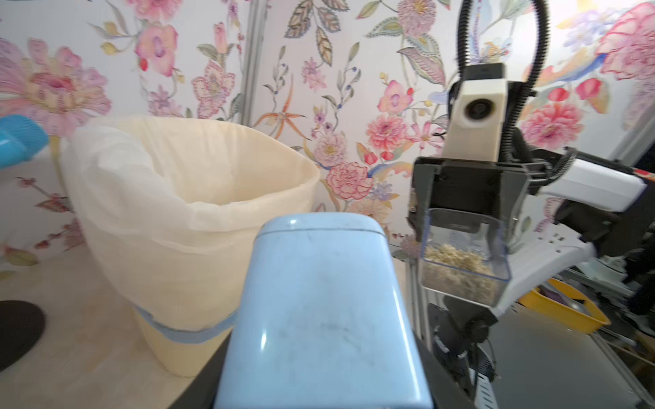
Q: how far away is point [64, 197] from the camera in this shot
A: 419 mm
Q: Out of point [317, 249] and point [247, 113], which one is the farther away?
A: point [247, 113]
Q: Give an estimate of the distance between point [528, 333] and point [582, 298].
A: 335 mm
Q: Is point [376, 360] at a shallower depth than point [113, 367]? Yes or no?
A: yes
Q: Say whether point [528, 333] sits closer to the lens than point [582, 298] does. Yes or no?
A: yes
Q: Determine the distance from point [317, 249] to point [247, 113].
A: 848 mm
